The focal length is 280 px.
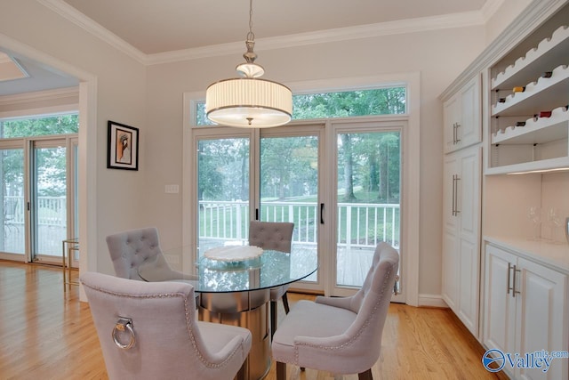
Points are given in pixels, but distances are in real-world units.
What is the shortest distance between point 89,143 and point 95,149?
0.09 meters

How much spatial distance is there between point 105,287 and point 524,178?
101 inches

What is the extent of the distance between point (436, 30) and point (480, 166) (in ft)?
5.51

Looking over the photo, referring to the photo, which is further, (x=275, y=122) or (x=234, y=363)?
(x=275, y=122)

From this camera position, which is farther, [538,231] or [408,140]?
[408,140]

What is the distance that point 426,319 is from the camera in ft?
8.71

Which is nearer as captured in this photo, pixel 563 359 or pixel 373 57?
pixel 563 359

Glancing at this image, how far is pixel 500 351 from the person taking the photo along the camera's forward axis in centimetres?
177

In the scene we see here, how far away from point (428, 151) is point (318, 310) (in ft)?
6.86

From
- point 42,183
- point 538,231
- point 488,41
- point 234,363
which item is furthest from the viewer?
point 42,183

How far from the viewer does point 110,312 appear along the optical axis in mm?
985

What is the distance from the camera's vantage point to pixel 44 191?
4523 mm

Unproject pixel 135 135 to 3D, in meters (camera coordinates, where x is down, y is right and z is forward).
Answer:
(-0.70, -1.93, 3.61)

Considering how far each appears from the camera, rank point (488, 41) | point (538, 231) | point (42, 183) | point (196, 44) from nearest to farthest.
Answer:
point (538, 231) < point (488, 41) < point (196, 44) < point (42, 183)

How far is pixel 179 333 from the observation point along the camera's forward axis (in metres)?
0.99

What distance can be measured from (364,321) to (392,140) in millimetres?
2269

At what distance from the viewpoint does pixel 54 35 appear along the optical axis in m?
2.65

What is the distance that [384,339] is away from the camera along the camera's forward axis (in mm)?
2303

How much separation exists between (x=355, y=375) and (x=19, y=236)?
18.8ft

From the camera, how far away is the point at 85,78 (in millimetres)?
2934

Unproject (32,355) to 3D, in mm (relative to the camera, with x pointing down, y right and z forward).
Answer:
(1210, -1844, 2037)

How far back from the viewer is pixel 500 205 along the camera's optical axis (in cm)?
198

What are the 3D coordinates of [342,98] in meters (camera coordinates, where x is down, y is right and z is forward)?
(-1.05, 0.67, 3.19)
